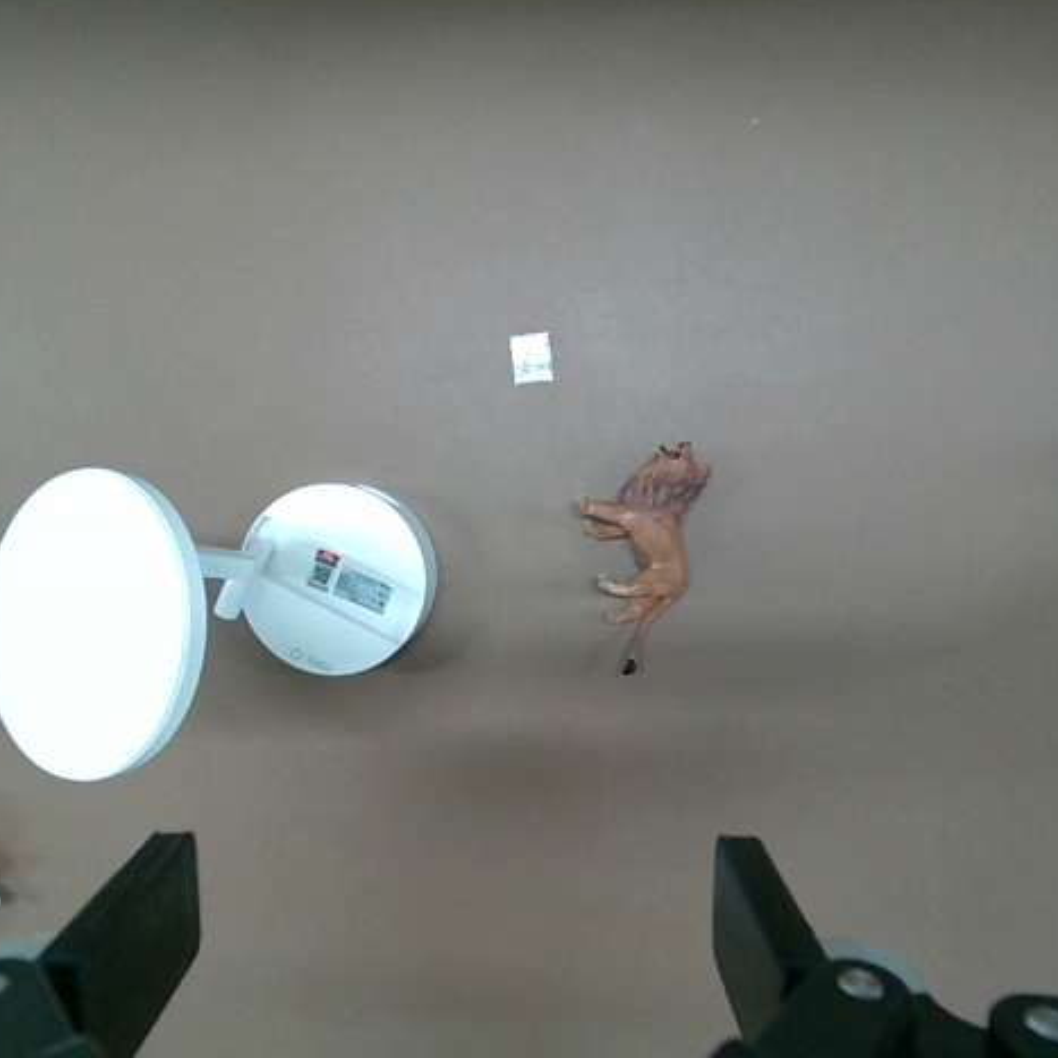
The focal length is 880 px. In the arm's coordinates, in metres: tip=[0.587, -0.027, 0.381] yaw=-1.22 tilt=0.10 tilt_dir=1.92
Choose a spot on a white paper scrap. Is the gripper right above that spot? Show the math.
White paper scrap: at (531, 345)
Spot straight below the gripper: (562, 567)
Error right in the image ≈ -0.017 m
Error up in the image ≈ 0.138 m
Image right, in the arm's axes = (cos(yaw), sin(yaw)) = (cos(-1.22), sin(-1.22)) = (0.344, -0.939)
Image up, in the arm's axes = (-sin(yaw), cos(yaw)) = (0.939, 0.344)
Move = error right × image right + error up × image up = -0.017 × (0.344, -0.939) + 0.138 × (0.939, 0.344) = (0.124, 0.063) m
New position = tip + move = (0.587, -0.027) + (0.124, 0.063) = (0.711, 0.036) m
Length of the move = √(0.124² + 0.063²) = 0.139 m
Lined up (within 0.02 m)? 0.139 ≥ 0.02, so no
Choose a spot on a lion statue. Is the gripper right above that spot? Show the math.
Lion statue: at (651, 508)
Spot straight below the gripper: (562, 567)
Error right in the image ≈ 0.055 m
Error up in the image ≈ 0.037 m
Image right, in the arm's axes = (cos(yaw), sin(yaw)) = (cos(-1.22), sin(-1.22)) = (0.344, -0.939)
Image up, in the arm's axes = (-sin(yaw), cos(yaw)) = (0.939, 0.344)
Move = error right × image right + error up × image up = 0.055 × (0.344, -0.939) + 0.037 × (0.939, 0.344) = (0.054, -0.039) m
New position = tip + move = (0.587, -0.027) + (0.054, -0.039) = (0.641, -0.066) m
Length of the move = √(0.054² + (-0.039)²) = 0.067 m
Lined up (within 0.02 m)? 0.067 ≥ 0.02, so no
